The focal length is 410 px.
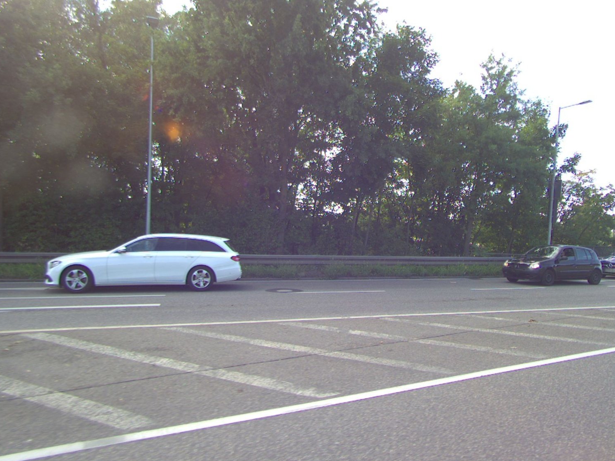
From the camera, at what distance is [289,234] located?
736 inches

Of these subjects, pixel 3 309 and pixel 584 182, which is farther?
pixel 584 182

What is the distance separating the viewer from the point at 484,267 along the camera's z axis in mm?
17302

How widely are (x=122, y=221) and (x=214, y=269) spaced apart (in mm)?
8102

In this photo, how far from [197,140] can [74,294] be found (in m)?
11.9

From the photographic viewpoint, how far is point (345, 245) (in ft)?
64.2

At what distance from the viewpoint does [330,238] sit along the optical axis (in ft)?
63.4

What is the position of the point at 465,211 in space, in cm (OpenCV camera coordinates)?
(842, -93, 2156)

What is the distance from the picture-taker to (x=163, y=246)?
10.8 metres

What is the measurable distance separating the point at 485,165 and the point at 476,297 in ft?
43.1

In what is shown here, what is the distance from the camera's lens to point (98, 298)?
8415 millimetres

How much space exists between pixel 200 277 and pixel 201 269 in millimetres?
242

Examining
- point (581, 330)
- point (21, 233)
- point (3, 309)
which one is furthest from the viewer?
point (21, 233)

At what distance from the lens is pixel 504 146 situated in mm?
18496

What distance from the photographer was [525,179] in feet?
65.8

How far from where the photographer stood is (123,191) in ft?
56.0

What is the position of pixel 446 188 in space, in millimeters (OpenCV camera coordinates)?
(8020, -2309, 23419)

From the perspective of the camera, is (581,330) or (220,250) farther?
(220,250)

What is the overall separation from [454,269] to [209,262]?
34.3 feet

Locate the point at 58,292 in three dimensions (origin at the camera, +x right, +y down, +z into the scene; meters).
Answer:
(-5.67, 1.36, 9.20)

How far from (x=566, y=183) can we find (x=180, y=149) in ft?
76.5

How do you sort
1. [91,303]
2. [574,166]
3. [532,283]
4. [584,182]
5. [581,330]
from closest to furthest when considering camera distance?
[581,330] → [91,303] → [532,283] → [584,182] → [574,166]

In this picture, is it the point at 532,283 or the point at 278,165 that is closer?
the point at 532,283
